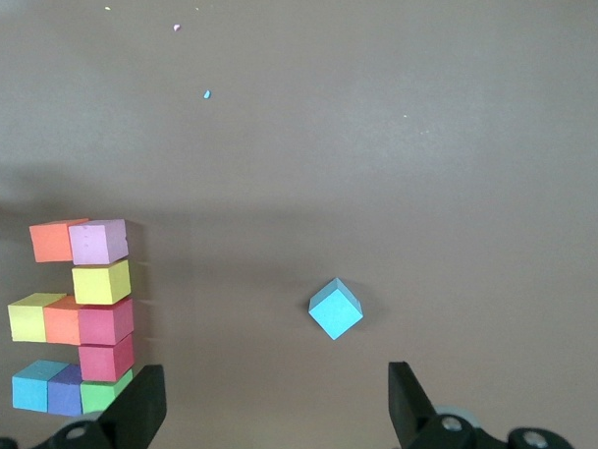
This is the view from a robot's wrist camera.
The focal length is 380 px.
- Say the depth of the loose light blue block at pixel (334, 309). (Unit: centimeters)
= 56.5
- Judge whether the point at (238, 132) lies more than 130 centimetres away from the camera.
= no
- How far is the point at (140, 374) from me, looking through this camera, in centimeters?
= 14.6
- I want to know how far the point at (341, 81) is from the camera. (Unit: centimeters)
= 57.4
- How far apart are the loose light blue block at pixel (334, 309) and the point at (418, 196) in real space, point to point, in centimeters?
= 21.7
